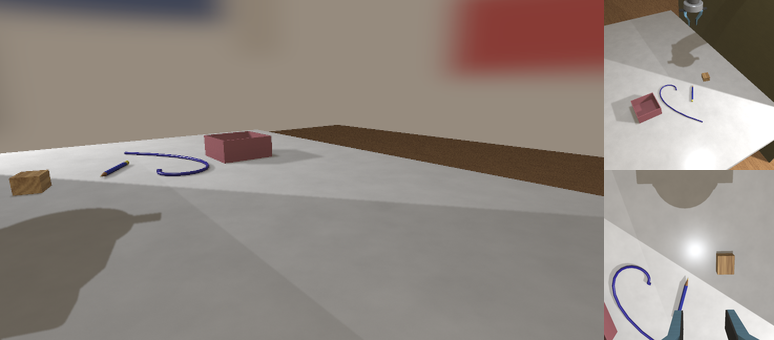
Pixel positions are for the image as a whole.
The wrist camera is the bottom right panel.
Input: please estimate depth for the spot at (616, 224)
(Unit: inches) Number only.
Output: 17.0
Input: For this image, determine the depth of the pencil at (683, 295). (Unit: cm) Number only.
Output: 46.3
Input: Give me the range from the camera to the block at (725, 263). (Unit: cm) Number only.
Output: 42.3
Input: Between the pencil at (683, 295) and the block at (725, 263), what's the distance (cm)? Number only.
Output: 13.4
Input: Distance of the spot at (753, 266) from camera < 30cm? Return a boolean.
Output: false
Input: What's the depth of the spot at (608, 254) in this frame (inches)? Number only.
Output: 17.7
